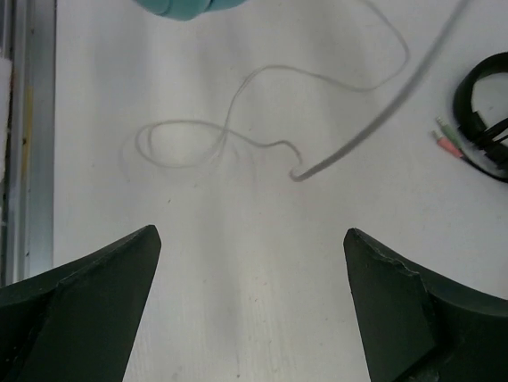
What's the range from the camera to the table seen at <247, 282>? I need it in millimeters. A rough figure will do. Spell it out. three hundred forty millimetres
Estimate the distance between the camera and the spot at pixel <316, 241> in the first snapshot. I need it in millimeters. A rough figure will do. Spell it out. three hundred sixty-two millimetres
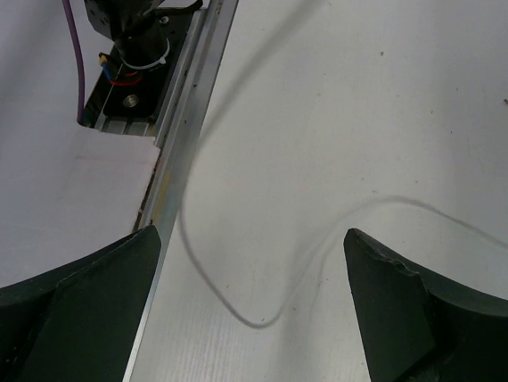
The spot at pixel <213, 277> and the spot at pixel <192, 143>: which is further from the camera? the spot at pixel <192, 143>
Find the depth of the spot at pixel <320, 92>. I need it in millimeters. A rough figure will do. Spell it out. four hundred twenty-seven millimetres
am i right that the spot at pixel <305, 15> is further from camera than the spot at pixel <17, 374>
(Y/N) Y
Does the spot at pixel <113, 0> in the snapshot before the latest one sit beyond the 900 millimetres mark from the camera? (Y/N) N
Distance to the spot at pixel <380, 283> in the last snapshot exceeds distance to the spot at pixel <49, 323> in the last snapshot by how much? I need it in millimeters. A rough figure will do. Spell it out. twenty-eight millimetres
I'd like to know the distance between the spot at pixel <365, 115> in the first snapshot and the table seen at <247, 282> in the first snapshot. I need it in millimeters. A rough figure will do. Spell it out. two hundred forty-four millimetres
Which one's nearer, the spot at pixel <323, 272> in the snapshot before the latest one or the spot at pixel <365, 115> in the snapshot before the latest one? the spot at pixel <323, 272> in the snapshot before the latest one
